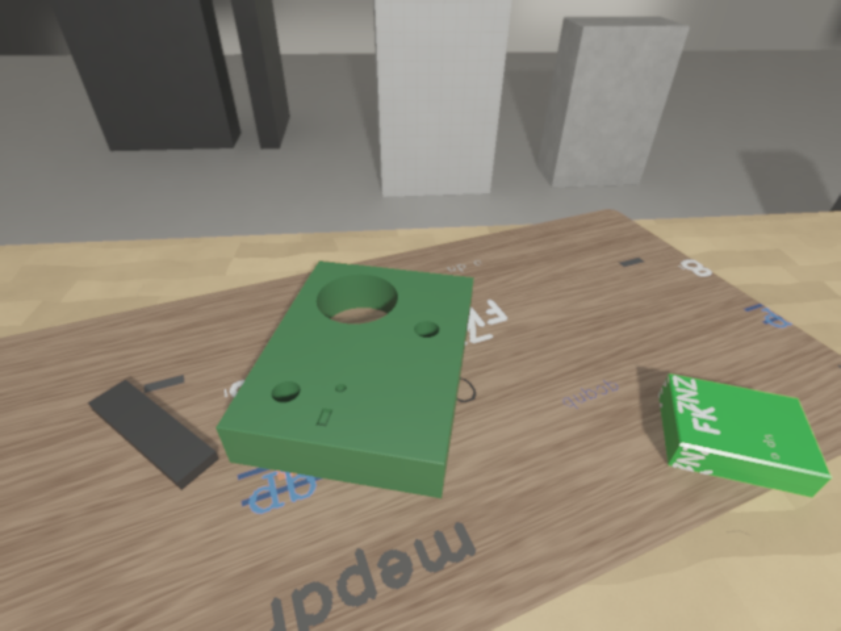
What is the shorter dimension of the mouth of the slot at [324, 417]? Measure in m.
0.005
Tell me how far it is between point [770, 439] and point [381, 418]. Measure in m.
0.198
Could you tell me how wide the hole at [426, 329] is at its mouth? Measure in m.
0.016
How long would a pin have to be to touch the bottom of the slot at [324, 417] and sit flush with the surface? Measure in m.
0.003
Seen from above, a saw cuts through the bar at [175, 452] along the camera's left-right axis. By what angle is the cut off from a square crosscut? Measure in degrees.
55
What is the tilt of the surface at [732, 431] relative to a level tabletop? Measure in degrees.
0
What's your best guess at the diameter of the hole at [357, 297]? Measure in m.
0.053
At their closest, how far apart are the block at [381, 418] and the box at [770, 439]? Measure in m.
0.115
